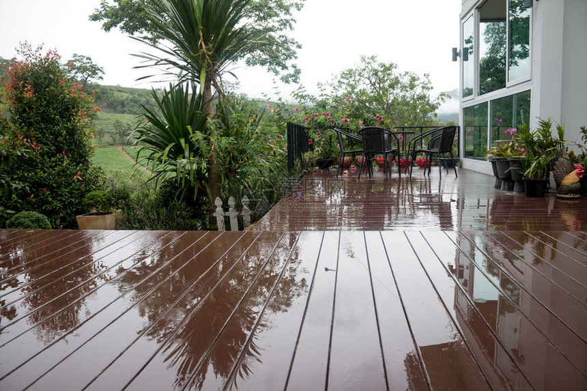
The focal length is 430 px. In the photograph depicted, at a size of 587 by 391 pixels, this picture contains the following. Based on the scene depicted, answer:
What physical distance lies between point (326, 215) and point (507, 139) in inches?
163

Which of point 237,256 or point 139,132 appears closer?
point 237,256

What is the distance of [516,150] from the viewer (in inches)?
199

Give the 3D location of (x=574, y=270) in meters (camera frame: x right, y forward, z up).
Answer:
(1.33, 2.05, -0.36)

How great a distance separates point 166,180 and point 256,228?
2.39m

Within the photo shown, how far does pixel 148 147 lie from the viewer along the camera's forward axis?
16.3 feet

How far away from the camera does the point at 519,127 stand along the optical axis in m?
4.90

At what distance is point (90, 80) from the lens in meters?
13.0

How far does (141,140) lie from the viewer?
16.3 feet

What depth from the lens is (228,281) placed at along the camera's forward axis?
1982mm

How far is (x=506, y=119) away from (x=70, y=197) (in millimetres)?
6525

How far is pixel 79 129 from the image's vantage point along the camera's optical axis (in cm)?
635

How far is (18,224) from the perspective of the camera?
199 inches

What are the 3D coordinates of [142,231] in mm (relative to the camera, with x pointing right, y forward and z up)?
(-1118, 3189, -267)

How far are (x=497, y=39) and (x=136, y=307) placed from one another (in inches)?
286

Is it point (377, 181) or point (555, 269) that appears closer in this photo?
point (555, 269)

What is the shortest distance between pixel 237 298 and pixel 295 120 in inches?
275

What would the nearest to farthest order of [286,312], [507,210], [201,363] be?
[201,363] < [286,312] < [507,210]

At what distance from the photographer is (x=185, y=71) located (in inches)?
197

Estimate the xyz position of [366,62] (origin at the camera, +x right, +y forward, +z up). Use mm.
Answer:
(2615, 15523, 4789)

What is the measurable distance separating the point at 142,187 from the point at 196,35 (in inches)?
86.9

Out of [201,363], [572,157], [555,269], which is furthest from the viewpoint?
[572,157]

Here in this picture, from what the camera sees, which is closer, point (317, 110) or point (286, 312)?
point (286, 312)
